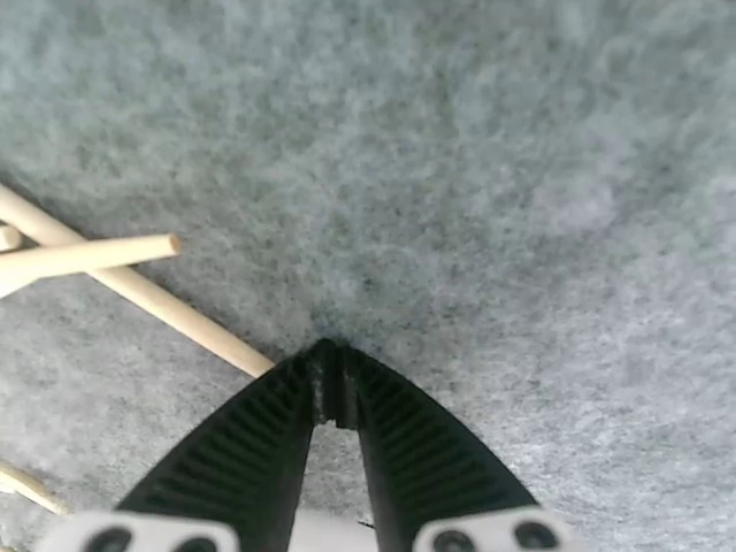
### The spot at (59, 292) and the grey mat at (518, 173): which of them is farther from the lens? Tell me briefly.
The spot at (59, 292) is further away.

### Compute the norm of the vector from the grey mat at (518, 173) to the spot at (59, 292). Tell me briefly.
Around 0.099 meters.

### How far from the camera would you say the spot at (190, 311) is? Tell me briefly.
The spot at (190, 311) sits about 0.112 meters away.

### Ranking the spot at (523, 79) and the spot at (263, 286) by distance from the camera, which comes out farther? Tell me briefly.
The spot at (263, 286), I'd say.

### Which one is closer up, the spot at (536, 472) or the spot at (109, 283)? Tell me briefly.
The spot at (109, 283) is in front.

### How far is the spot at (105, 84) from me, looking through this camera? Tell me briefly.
Close to 0.083 meters.

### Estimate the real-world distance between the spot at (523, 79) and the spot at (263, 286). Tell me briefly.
Around 0.062 meters, point to point.

